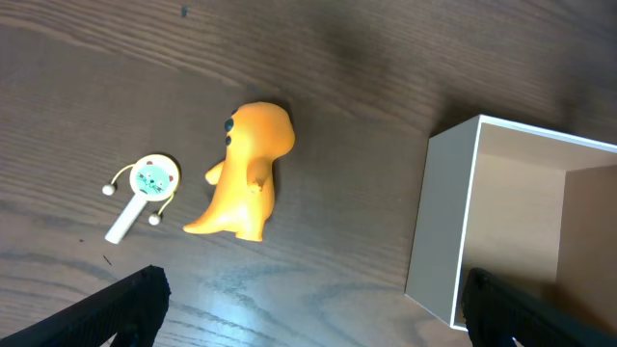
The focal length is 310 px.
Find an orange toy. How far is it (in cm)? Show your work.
Location: (260, 139)
Edge pixels: (224, 230), (270, 103)
Apparent size = √((270 - 224)² + (230 - 103)²) = 135 px
Actual size ≈ 13.0 cm
Distance from the camera = focal length × actual size / apparent size = 310 × 13.0 / 135 = 29.9 cm
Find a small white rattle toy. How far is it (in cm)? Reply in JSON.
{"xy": [155, 173], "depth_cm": 33.6}
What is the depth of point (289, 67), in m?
0.370
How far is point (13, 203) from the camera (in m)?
0.327
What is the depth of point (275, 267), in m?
0.345
